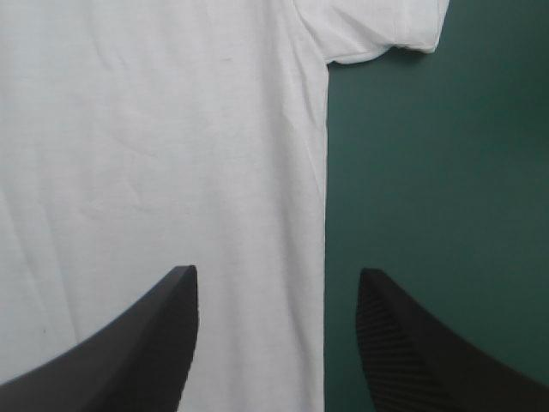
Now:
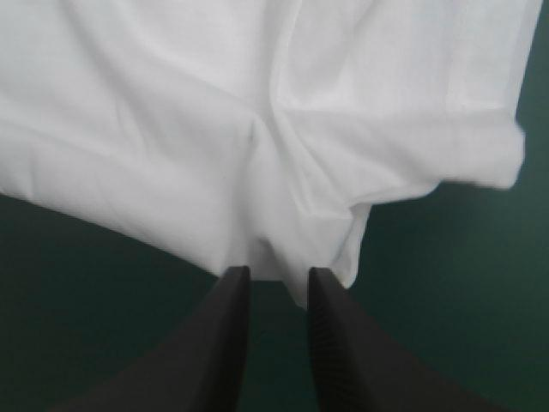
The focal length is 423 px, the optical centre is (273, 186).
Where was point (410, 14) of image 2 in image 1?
[266, 258]
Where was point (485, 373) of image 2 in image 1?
out of view
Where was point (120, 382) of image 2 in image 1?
on the gripper
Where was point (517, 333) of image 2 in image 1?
out of view
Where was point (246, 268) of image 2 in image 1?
on the gripper
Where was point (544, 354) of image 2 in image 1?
out of view
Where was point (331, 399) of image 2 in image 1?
on the gripper
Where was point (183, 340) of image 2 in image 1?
on the gripper
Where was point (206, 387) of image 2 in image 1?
on the gripper
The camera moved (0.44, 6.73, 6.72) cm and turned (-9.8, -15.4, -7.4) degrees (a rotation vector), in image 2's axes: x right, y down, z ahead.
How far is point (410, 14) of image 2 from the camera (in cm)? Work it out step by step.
Same point in image 1: (266, 258)
Lens distortion: small
With the camera's turn undone = (266, 258) rotated by (9.8, 15.4, 7.4) degrees = (376, 192)
Disparity in y = 192 - 14 = 178 px
Pixels from centre = 192 - 186 = 6 px
Depth = (focal length * move down - pixels from centre * move ahead) / disparity = (423 * 6.73 - 6 * 6.72) / 178 = (2846.79 - 40.32) / 178 = 2806.47 / 178 = 15.8 cm
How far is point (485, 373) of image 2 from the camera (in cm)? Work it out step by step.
Same point in image 1: out of view, so can't triangulate
Depth: about 18.7 cm
